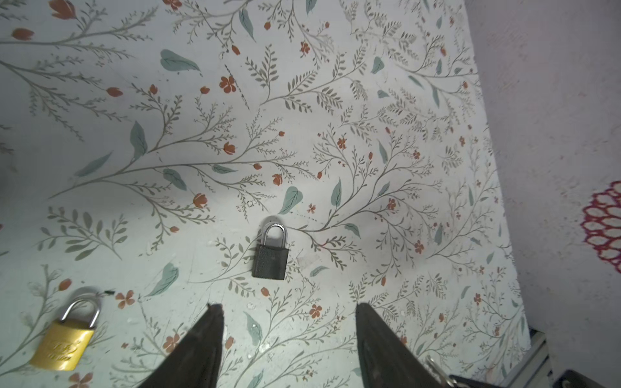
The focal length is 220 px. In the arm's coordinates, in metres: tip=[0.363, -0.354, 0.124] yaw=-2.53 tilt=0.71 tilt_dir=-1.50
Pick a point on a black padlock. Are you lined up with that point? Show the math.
Black padlock: at (270, 260)
Going straight down, the gripper lands at: (237, 266)
Offset right in the image ≈ 0.029 m
Offset up in the image ≈ 0.004 m
Image right, in the arm's axes = (cos(yaw), sin(yaw)) = (cos(-2.53), sin(-2.53)) = (-0.819, -0.574)
Image up, in the arm's axes = (-sin(yaw), cos(yaw)) = (0.574, -0.819)
Move = offset right · image right + offset up · image up = 0.029 · (-0.819, -0.574) + 0.004 · (0.574, -0.819) = (-0.021, -0.020) m
Target = tip + move = (0.363, -0.354) + (-0.021, -0.020) = (0.342, -0.374) m
Distance to move = √((-0.021)² + (-0.020)²) = 0.029 m
Lined up (within 0.02 m)? 0.029 ≥ 0.02, so no
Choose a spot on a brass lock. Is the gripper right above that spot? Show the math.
Brass lock: at (61, 348)
Going straight down, the gripper lands at: (237, 266)
Offset right in the image ≈ -0.117 m
Offset up in the image ≈ -0.039 m
Image right, in the arm's axes = (cos(yaw), sin(yaw)) = (cos(-2.53), sin(-2.53)) = (-0.819, -0.574)
Image up, in the arm's axes = (-sin(yaw), cos(yaw)) = (0.574, -0.819)
Move = offset right · image right + offset up · image up = -0.117 · (-0.819, -0.574) + (-0.039) · (0.574, -0.819) = (0.073, 0.099) m
Target = tip + move = (0.363, -0.354) + (0.073, 0.099) = (0.436, -0.255) m
Distance to move = √(0.073² + 0.099²) = 0.123 m
Lined up (within 0.02 m)? 0.123 ≥ 0.02, so no
